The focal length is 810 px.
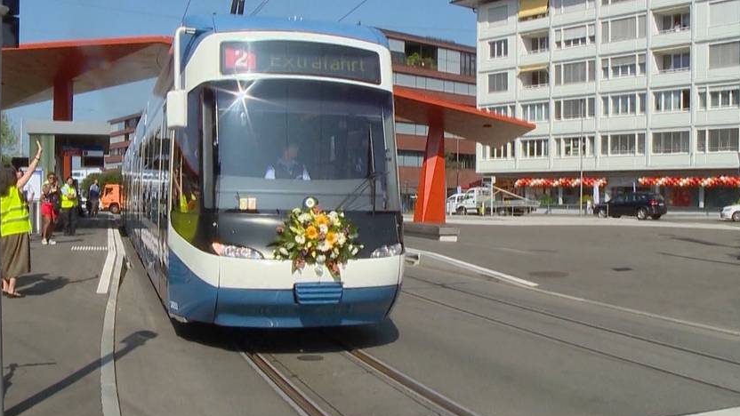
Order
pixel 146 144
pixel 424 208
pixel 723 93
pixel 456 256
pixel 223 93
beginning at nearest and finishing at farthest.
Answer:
pixel 223 93 < pixel 146 144 < pixel 456 256 < pixel 424 208 < pixel 723 93

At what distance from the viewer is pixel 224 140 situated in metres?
7.85

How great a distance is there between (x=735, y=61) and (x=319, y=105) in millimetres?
61609

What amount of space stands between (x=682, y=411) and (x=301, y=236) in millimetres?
3549

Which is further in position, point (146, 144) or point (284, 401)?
point (146, 144)

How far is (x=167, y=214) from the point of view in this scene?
904cm

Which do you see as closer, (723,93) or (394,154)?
(394,154)

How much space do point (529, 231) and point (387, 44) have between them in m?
24.3

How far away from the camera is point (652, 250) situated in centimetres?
2282

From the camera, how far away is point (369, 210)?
26.6ft

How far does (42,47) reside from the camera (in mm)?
24476

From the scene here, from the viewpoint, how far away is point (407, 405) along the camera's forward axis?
21.1 feet

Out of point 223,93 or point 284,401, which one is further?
point 223,93

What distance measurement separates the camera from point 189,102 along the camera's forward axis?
8.11 m

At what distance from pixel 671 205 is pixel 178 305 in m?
65.5

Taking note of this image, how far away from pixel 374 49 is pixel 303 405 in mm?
4034

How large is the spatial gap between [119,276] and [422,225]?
44.1 feet

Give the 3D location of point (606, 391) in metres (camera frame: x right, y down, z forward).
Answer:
(2.05, 1.59, 7.08)

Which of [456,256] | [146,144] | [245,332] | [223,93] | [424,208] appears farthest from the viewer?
[424,208]

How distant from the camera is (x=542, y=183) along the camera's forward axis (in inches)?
3000

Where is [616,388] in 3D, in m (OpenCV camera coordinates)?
(2.17, 1.59, 7.19)

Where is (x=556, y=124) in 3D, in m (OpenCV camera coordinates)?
(16.96, -7.66, 74.44)

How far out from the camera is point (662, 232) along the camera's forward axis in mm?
31785
